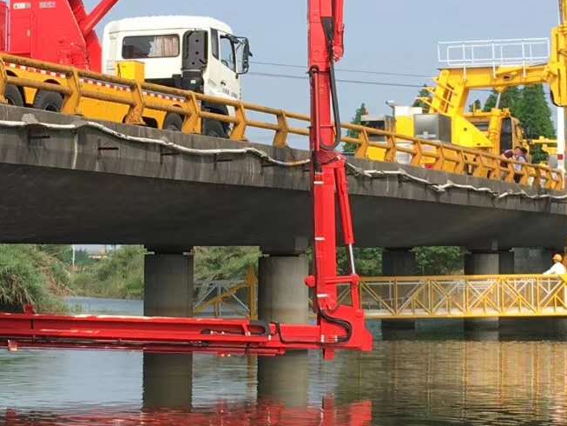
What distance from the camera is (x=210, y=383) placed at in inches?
1568

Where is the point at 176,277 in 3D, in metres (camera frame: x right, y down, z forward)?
(-2.67, 1.62, 37.21)

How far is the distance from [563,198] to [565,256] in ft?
18.8

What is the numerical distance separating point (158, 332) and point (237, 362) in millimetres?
16849

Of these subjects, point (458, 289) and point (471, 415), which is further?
point (458, 289)

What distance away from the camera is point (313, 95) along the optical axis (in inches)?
1221

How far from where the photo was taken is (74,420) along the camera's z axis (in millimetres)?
30278

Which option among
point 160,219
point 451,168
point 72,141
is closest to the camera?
point 72,141

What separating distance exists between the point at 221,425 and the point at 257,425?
28.3 inches

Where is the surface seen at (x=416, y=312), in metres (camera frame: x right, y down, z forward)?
(4.98, 3.72, 55.70)

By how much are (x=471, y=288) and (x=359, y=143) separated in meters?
16.0

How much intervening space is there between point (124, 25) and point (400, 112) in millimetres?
33454

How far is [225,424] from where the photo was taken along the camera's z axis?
97.6 ft

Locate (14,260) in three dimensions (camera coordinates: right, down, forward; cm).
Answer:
(-1162, 204, 6415)

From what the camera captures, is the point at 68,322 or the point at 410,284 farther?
the point at 410,284

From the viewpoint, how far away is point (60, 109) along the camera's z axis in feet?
106

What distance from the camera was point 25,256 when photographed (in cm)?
6777

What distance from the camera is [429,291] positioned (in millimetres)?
55139

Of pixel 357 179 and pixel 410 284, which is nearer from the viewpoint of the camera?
pixel 357 179

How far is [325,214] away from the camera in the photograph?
102 ft

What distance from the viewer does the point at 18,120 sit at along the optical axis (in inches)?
1005

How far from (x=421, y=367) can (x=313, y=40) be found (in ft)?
53.9

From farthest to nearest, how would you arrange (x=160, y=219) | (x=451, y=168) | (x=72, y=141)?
1. (x=451, y=168)
2. (x=160, y=219)
3. (x=72, y=141)
